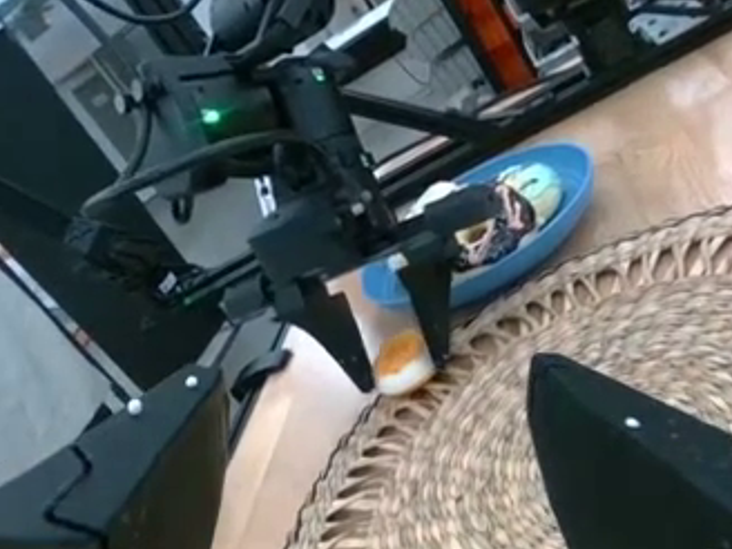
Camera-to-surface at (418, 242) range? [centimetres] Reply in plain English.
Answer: 41.2 cm or so.
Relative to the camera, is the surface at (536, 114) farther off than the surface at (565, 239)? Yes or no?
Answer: Yes
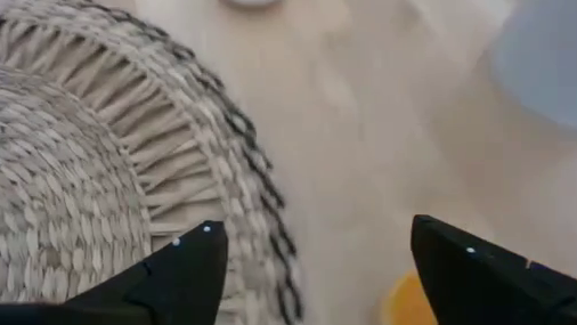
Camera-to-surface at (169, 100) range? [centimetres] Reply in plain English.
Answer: 19.9 cm or so.
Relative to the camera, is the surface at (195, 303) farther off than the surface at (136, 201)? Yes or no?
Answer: No
